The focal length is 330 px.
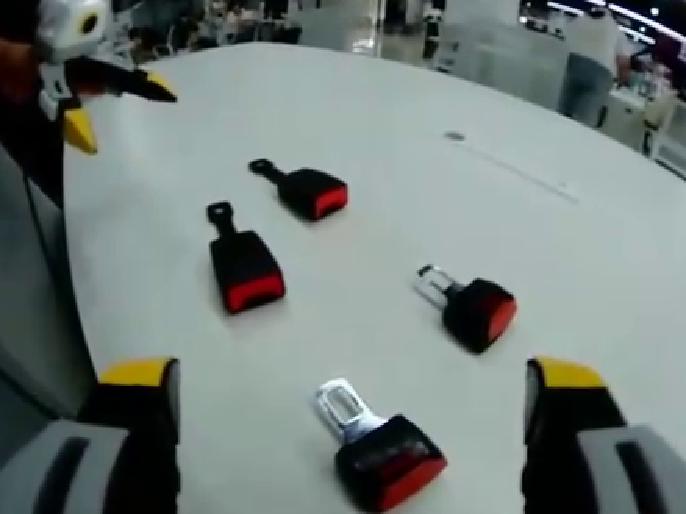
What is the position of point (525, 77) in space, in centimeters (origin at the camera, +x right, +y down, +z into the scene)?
(71.6, -66.9, 99.5)

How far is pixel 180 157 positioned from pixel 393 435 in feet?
1.496

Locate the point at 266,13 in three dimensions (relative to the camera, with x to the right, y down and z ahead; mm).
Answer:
(-1348, -4235, 4533)

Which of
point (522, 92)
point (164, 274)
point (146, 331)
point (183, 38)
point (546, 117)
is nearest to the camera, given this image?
point (146, 331)

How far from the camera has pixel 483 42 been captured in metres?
1.060

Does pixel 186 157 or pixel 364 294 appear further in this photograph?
pixel 186 157

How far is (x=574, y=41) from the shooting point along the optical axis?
1.676 meters

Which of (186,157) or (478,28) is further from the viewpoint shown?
(478,28)

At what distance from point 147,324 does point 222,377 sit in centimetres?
8.1

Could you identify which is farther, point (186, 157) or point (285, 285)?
point (186, 157)

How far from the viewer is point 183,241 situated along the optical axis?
30.1cm

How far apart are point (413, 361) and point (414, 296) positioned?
2.46 inches

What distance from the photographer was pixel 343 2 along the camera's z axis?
4642mm

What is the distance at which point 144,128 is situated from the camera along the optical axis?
52.2 cm

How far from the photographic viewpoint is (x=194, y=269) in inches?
10.86

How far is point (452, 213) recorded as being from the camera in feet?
1.187

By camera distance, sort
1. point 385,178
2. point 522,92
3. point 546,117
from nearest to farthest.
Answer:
point 385,178, point 546,117, point 522,92

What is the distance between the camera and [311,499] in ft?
0.495

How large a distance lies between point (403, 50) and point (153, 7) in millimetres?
4576

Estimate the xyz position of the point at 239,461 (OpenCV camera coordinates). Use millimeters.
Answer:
(-60, 124, 163)

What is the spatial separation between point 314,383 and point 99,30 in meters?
0.396

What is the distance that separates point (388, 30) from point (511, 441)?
246.11 inches

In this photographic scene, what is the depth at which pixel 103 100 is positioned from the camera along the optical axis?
712 mm
